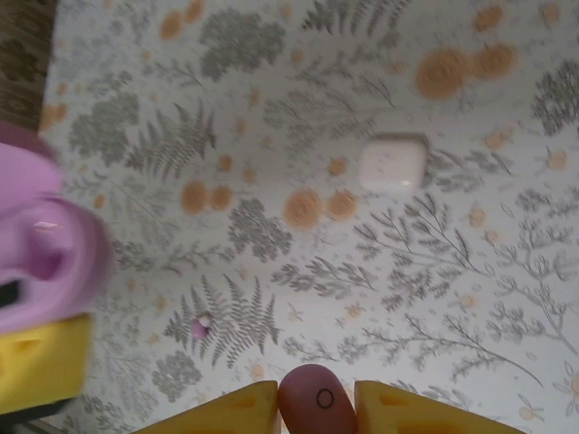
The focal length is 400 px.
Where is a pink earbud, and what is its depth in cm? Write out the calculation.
Pixel: (317, 412)
Endpoints: (287, 426), (348, 398)
Size in the image = √((348 - 287)² + (426 - 398)²) = 67 px
Actual size ≈ 1.5 cm
Depth = focal length × actual size / size in the image = 400 × 1.5 / 67 = 9.0 cm
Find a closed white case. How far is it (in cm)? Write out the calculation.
Pixel: (392, 164)
Endpoints: (359, 161), (426, 163)
Size in the image = √((426 - 359)² + (163 - 161)²) = 67 px
Actual size ≈ 5.7 cm
Depth = focal length × actual size / size in the image = 400 × 5.7 / 67 = 34.0 cm
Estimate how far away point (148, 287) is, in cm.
48.7
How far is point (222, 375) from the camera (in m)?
0.422
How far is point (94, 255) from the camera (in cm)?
12.3
